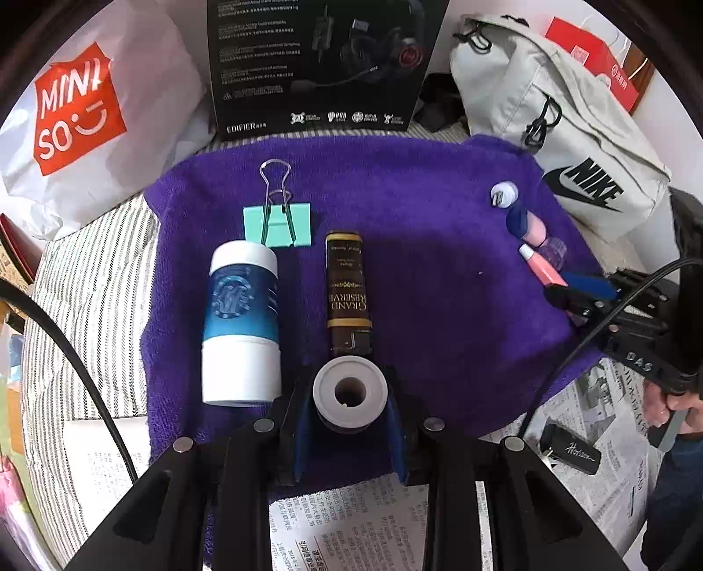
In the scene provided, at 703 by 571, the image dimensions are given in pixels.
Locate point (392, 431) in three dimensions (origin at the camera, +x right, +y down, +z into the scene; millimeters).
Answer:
(16, 44, 86)

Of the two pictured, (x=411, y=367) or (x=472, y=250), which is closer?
(x=411, y=367)

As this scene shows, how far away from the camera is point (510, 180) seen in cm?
22.1

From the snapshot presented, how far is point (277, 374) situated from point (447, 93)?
387 millimetres

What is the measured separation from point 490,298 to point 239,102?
270mm

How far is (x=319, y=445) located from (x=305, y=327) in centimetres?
6.1

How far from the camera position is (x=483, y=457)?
0.064 meters

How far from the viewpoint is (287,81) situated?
17.8cm

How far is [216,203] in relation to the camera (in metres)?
0.159

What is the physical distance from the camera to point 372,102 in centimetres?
22.1

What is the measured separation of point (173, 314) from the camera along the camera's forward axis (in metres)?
0.107

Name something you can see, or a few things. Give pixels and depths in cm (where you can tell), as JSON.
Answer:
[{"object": "black key fob", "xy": [571, 448]}, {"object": "white roll", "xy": [349, 393], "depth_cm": 10.7}, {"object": "black headset box", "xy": [316, 66]}, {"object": "teal binder clip", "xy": [276, 224], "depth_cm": 15.4}, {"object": "white shopping bag", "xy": [87, 123]}, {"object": "blue-and-white bottle", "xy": [241, 316], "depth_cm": 10.6}]

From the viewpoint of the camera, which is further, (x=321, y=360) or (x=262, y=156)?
(x=262, y=156)

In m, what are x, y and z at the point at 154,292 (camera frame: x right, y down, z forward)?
(-0.094, -0.006, 0.107)

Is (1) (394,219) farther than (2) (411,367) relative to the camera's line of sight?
Yes

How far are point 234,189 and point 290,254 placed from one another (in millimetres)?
68

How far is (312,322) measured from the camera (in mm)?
144

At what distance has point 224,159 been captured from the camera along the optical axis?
0.516ft
